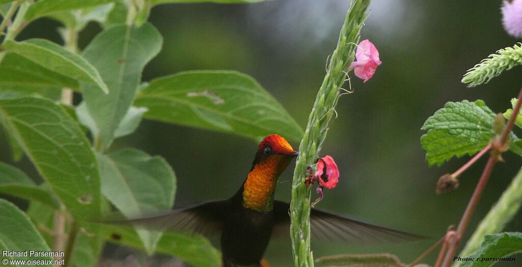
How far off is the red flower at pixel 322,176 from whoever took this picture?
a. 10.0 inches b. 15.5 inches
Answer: a
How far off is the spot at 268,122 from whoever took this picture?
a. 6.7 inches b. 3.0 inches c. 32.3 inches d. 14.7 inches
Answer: d
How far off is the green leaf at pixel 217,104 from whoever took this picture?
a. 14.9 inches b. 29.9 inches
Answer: a
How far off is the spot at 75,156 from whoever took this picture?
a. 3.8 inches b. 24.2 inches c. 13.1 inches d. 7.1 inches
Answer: c
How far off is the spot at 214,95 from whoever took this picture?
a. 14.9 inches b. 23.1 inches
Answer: a
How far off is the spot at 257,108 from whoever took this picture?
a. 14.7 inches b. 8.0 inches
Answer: a
